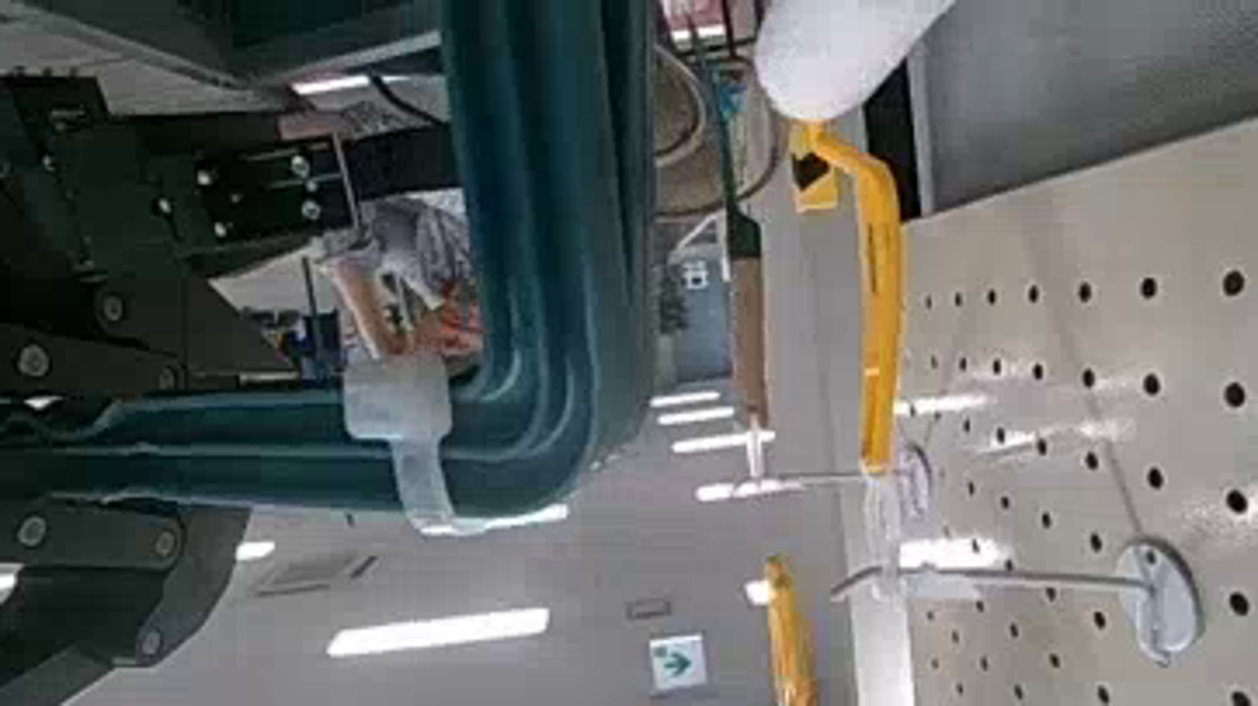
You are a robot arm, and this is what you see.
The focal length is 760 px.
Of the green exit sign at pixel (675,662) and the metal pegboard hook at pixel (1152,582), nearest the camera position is the metal pegboard hook.
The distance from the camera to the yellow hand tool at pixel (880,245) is 8.4 inches.
